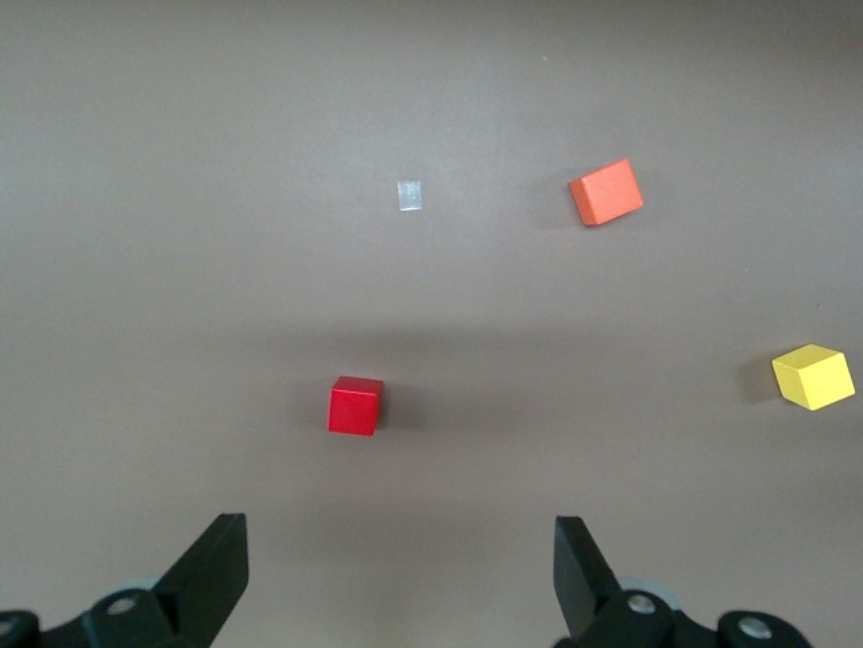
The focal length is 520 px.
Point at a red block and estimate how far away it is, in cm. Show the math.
Position in the image: (355, 397)
Endpoints: (352, 432), (358, 378)
Apparent size = √((358 - 352)² + (432 - 378)²) = 54 px
Real size ≈ 5.8 cm
Depth = focal length · real size / apparent size = 520 · 5.8 / 54 = 55.9 cm
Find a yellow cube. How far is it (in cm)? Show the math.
Position in the image: (813, 377)
Endpoints: (802, 347), (825, 406)
Apparent size = √((825 - 802)² + (406 - 347)²) = 63 px
Real size ≈ 6.7 cm
Depth = focal length · real size / apparent size = 520 · 6.7 / 63 = 55.3 cm
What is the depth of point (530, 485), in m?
0.615
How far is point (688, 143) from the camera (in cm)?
54.5
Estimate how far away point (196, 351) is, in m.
0.584
